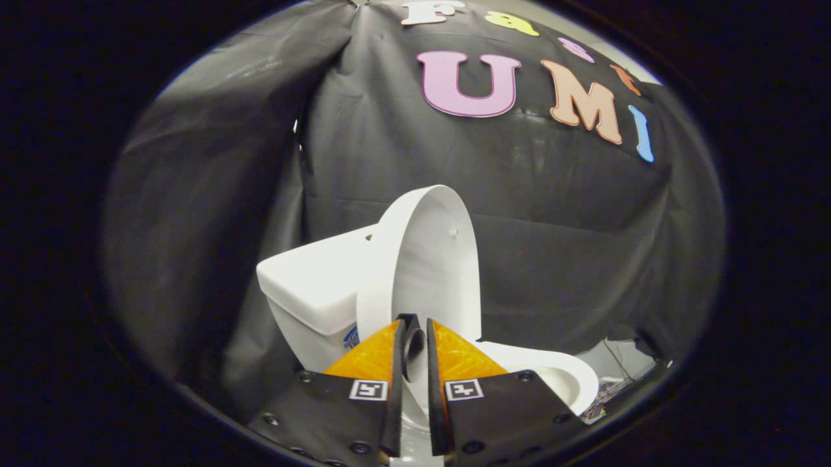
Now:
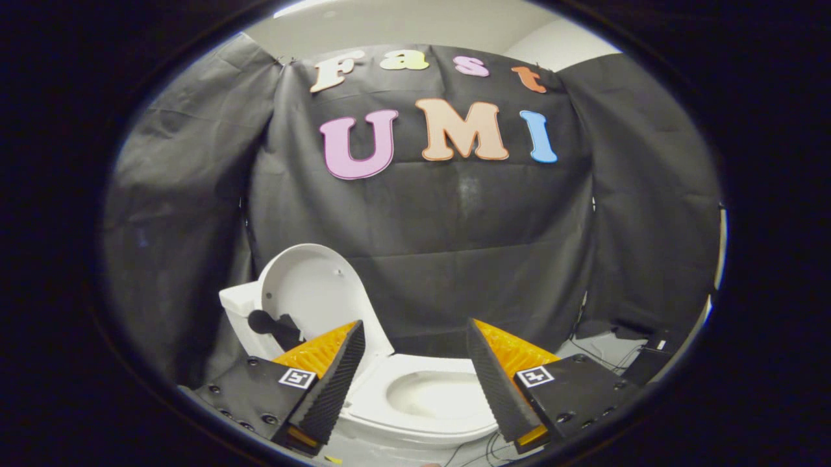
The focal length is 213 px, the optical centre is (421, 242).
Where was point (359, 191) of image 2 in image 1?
[466, 131]
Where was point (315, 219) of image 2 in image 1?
[400, 153]
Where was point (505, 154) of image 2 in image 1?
[619, 140]
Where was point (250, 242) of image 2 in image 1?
[303, 174]
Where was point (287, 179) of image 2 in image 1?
[366, 104]
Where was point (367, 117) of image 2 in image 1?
[483, 57]
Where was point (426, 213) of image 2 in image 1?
[540, 176]
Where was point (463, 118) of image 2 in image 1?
[587, 92]
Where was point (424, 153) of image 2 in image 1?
[553, 111]
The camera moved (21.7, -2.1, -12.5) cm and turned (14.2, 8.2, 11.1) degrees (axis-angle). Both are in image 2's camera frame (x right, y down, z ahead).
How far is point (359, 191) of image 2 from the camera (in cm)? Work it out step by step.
Match in image 1: (466, 131)
Lens distortion: too large to triangulate
Depth by eye ≈ 73.8 cm
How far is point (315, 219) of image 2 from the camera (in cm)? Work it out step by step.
Match in image 1: (400, 153)
Lens distortion: too large to triangulate
Depth by eye ≈ 73.0 cm
